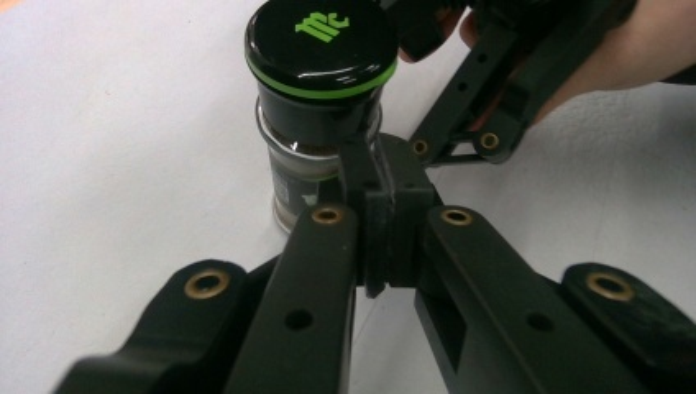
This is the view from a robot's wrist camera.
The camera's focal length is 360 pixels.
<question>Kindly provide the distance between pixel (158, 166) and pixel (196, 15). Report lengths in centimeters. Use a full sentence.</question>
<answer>Pixel (196, 15) lies at a distance from pixel (158, 166) of about 12.5 cm.</answer>
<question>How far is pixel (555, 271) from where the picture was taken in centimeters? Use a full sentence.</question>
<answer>Pixel (555, 271) sits 18.5 cm from the camera.</answer>
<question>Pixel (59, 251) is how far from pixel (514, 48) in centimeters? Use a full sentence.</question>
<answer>The actual distance between pixel (514, 48) and pixel (59, 251) is close to 20.6 cm.</answer>
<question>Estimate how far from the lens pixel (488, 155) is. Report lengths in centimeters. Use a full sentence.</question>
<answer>The z-distance from the camera to pixel (488, 155) is 10.9 cm.</answer>
